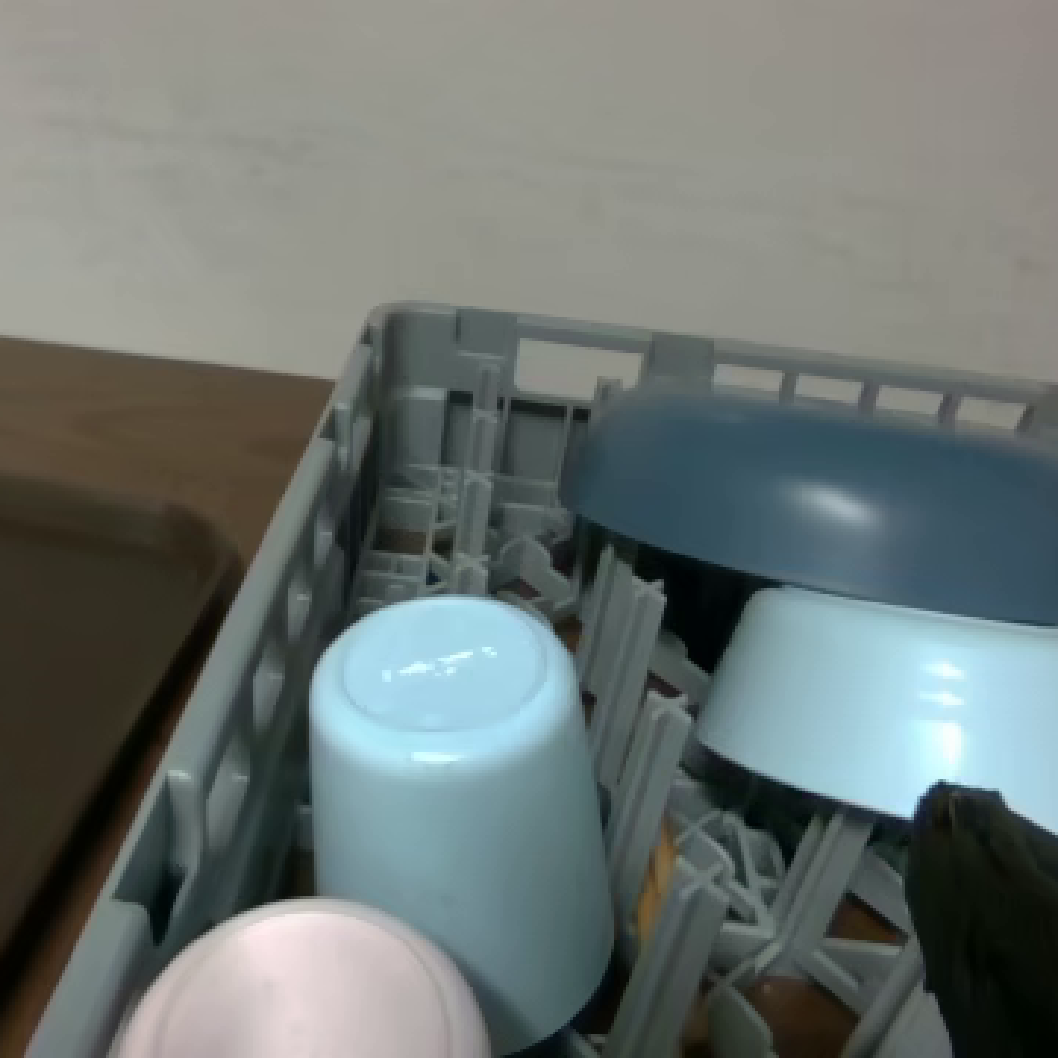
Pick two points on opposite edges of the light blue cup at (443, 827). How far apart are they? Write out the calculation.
True span ≈ 5.9 cm
Endpoints: (314, 840), (597, 812)
Span in pixels = √((597 − 314)² + (840 − 812)²) = 284 px
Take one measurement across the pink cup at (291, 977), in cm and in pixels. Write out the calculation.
True span ≈ 4.6 cm
Endpoints: (157, 977), (462, 977)
Span in pixels = 462 − 157 = 305 px
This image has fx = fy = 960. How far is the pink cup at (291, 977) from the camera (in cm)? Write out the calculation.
Depth = focal length × true span / span in pixels = 960 × 4.6 / 305 = 14.5 cm
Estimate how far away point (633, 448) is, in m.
0.321
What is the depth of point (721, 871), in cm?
28.2
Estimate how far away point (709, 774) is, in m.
0.308
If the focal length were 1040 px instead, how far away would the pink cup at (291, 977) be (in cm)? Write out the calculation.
Depth = focal length × true span / span in pixels = 1040 × 4.6 / 305 = 15.7 cm
